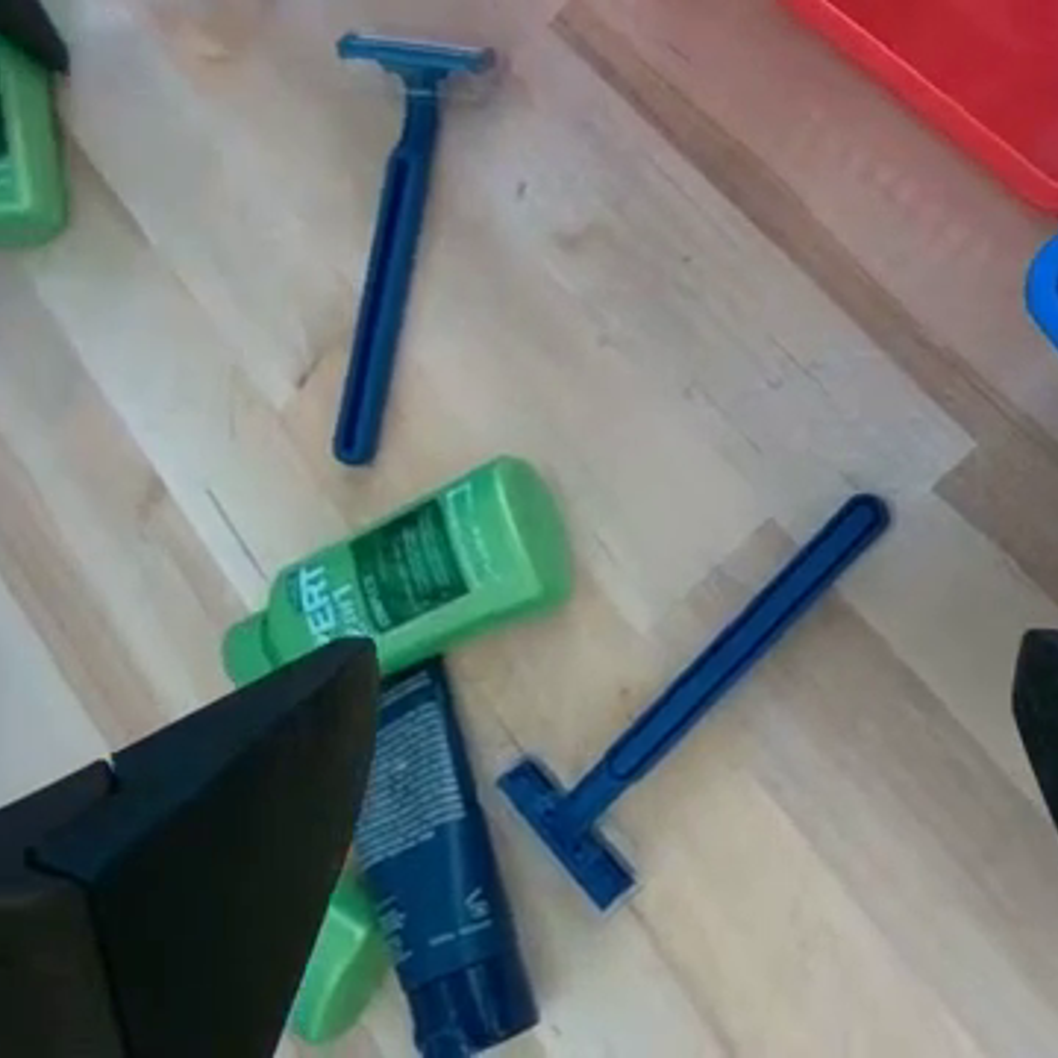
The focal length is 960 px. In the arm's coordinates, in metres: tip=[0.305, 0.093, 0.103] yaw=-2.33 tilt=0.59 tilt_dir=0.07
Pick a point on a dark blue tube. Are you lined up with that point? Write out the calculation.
Dark blue tube: at (421, 856)
Spot straight below the gripper: (903, 622)
Gap right in the image ≈ -0.109 m
Gap up in the image ≈ -0.059 m
Image right, in the arm's axes = (cos(yaw), sin(yaw)) = (cos(-2.33), sin(-2.33)) = (-0.688, -0.725)
Image up, in the arm's axes = (-sin(yaw), cos(yaw)) = (0.725, -0.688)
Move = gap right × image right + gap up × image up = -0.109 × (-0.688, -0.725) + (-0.059) × (0.725, -0.688) = (0.032, 0.120) m
Target = tip + move = (0.305, 0.093) + (0.032, 0.120) = (0.337, 0.213) m
Distance to move = √(0.032² + 0.120²) = 0.124 m
Lined up (within 0.02 m)? 0.124 ≥ 0.02, so no
